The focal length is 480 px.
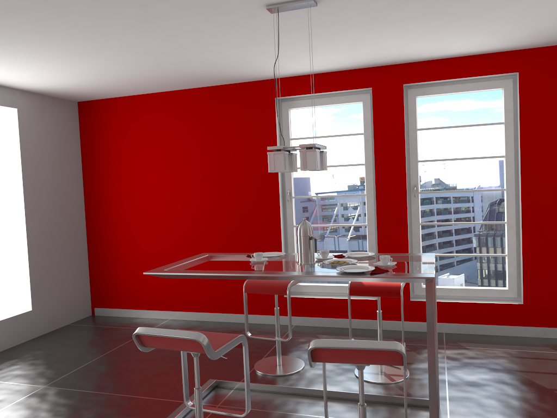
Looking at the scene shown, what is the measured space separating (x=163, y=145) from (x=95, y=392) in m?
2.80

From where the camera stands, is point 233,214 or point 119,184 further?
point 119,184

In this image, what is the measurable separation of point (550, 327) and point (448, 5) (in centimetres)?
302

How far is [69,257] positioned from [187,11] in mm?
3664

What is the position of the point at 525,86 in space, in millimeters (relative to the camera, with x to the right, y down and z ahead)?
(2209, -1091, 4310)

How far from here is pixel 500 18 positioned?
343cm

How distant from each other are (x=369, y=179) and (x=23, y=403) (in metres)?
3.54

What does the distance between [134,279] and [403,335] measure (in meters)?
3.44

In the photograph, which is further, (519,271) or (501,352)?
(519,271)

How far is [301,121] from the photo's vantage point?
5.10 meters

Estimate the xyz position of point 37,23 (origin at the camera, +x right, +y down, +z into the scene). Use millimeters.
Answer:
(-1544, -1189, 3087)

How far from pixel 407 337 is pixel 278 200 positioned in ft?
6.13

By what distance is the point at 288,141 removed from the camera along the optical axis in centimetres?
514

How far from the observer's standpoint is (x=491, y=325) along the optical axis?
4524mm

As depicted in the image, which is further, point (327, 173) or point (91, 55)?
point (327, 173)

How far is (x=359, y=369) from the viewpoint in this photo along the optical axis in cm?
216

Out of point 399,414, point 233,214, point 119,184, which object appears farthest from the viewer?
point 119,184

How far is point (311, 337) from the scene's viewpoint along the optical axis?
468 centimetres

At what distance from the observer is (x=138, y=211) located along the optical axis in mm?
5636

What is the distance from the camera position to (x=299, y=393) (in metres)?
3.43

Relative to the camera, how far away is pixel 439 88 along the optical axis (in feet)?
15.2

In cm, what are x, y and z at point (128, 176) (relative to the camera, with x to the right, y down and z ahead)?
(-176, -38, 565)

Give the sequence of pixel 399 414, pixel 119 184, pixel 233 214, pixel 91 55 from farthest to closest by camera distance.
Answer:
pixel 119 184
pixel 233 214
pixel 91 55
pixel 399 414
